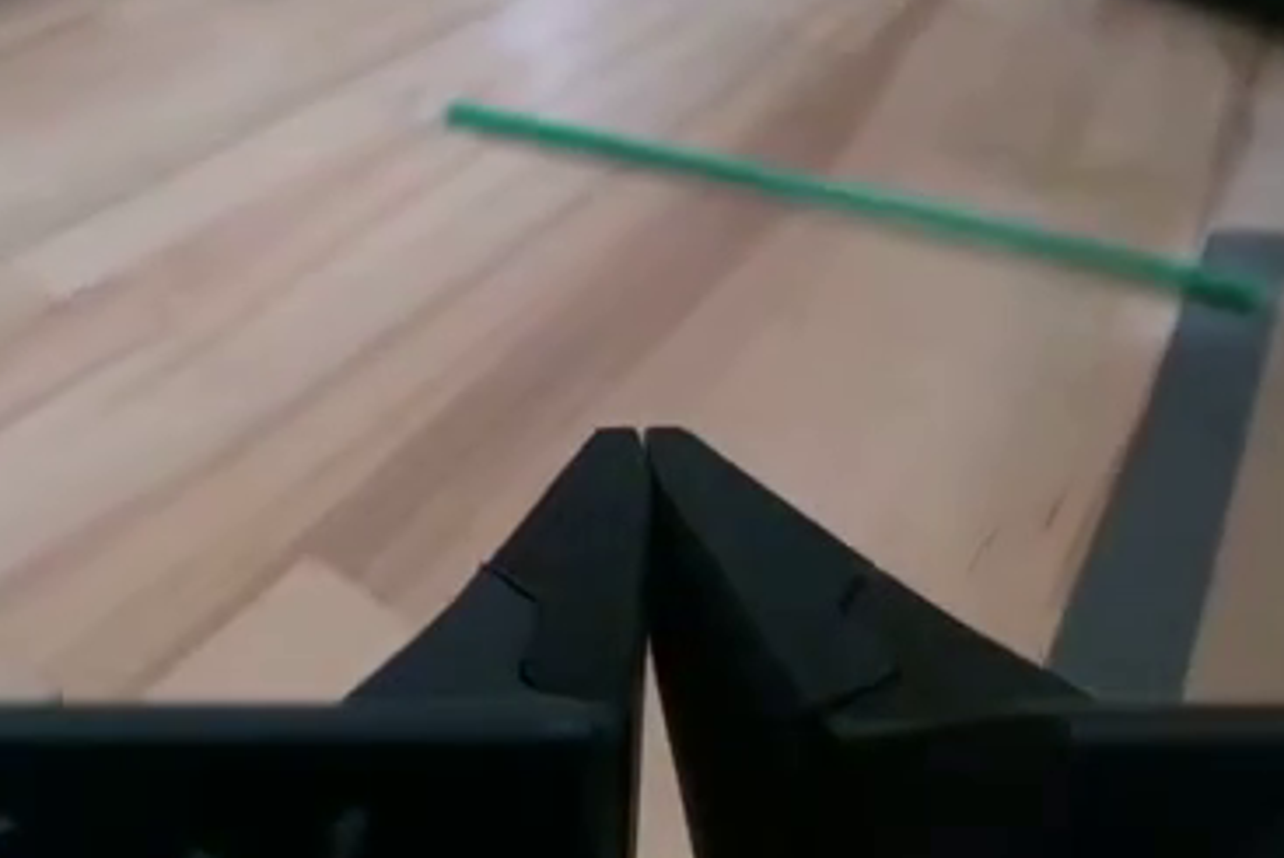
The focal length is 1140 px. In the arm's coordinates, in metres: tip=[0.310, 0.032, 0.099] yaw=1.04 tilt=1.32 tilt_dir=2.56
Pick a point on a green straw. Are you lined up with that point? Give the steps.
Green straw: pixel (953, 222)
Spot straight below the gripper: below the image
Error right in the image ≈ 0.139 m
Error up in the image ≈ 0.232 m
Image right, in the arm's axes = (cos(yaw), sin(yaw)) = (cos(1.04), sin(1.04)) = (0.506, 0.862)
Image up, in the arm's axes = (-sin(yaw), cos(yaw)) = (-0.862, 0.506)
Move = error right × image right + error up × image up = 0.139 × (0.506, 0.862) + 0.232 × (-0.862, 0.506) = (-0.130, 0.237) m
Target = tip + move = (0.310, 0.032) + (-0.130, 0.237) = (0.180, 0.269) m
Length of the move = √((-0.130)² + 0.237²) = 0.270 m
Lined up (within 0.02 m)? 0.270 ≥ 0.02, so no
